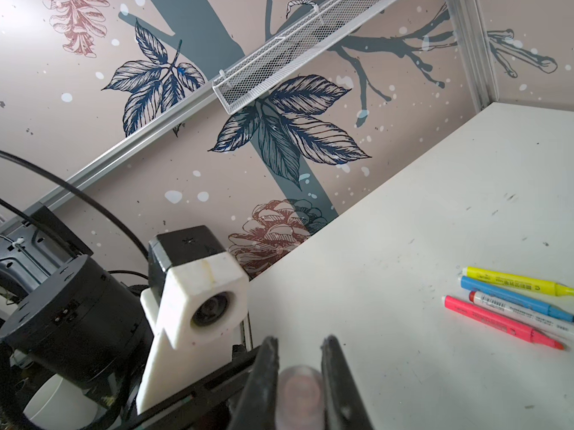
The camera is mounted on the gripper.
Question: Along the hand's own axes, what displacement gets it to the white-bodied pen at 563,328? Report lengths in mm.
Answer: right by 272 mm, down by 168 mm, forward by 139 mm

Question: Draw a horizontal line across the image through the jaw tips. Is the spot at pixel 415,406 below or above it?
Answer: below

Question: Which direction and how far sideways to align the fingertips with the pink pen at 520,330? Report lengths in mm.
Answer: right by 243 mm

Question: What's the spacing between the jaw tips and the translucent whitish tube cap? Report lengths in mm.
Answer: 24 mm

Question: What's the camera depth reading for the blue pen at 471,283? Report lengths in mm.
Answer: 379 mm

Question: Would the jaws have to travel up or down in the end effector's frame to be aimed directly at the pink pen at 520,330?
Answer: down

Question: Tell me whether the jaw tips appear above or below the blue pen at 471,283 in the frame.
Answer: below

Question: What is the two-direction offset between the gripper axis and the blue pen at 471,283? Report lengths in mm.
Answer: right by 228 mm, down by 191 mm

